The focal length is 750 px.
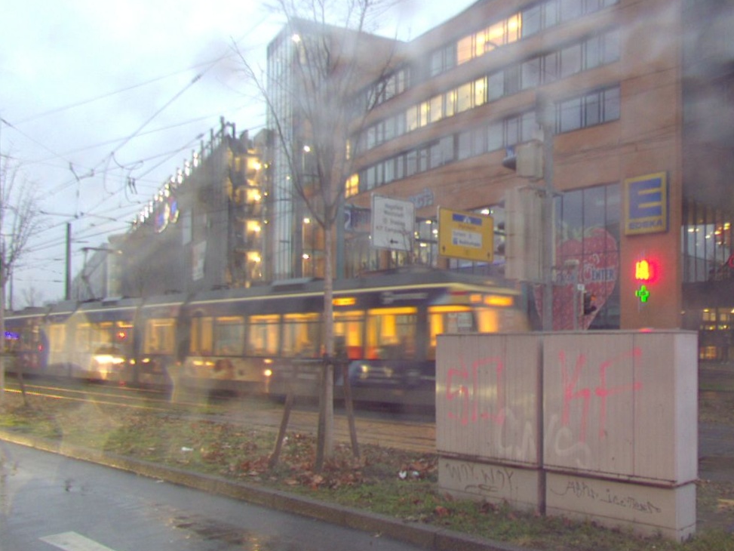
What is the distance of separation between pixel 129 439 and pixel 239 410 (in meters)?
8.52

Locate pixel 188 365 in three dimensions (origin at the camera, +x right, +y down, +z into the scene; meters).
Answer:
(-5.67, 2.86, 25.01)

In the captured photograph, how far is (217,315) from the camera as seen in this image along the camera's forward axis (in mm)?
23867

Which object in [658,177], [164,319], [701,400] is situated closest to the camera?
[701,400]

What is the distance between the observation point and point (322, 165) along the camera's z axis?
8557 mm

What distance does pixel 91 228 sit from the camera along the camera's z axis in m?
30.7

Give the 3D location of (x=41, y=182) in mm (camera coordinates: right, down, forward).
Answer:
(-7267, -1997, 18255)

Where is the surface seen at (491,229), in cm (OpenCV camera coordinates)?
(583, -206, 3485)

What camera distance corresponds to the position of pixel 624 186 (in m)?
39.5

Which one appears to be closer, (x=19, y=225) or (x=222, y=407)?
(x=19, y=225)

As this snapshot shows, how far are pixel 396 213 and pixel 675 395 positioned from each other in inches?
1038

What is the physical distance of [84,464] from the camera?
9.76 metres

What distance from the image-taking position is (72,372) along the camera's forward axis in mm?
32771

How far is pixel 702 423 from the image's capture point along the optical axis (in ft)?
16.8

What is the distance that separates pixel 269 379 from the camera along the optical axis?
21.5 m

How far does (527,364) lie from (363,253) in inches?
2389

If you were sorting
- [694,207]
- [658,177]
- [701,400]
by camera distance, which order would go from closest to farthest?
[701,400] < [658,177] < [694,207]

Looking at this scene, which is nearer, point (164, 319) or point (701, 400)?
point (701, 400)

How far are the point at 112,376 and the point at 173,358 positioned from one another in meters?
5.27

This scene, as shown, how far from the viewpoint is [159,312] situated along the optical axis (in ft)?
88.2

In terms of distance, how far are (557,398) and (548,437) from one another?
305 mm

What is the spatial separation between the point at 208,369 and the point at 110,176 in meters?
7.75

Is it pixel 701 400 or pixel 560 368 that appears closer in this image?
pixel 701 400
